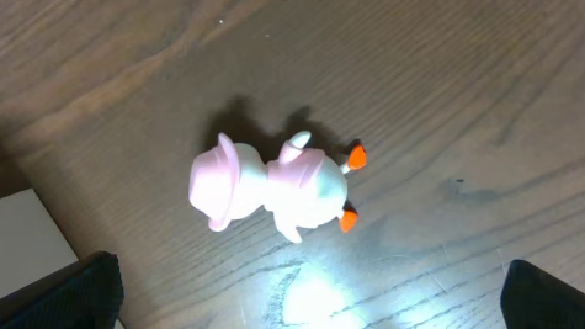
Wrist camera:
The depth of pixel (388, 208) is 30.3 cm.
The depth of pixel (345, 64) is 28.7 cm.
The depth of pixel (361, 6) is 27.9 cm.
The depth of pixel (524, 313) is 8.5 cm.
The depth of pixel (285, 196) is 26.5 cm.
The depth of pixel (269, 73) is 29.2 cm.
Taking depth into account, pixel (524, 313) and pixel (361, 6) are 24.2 cm apart.
Measured in 3D, the distance from pixel (168, 263) to pixel (345, 64) is 20.7 cm.
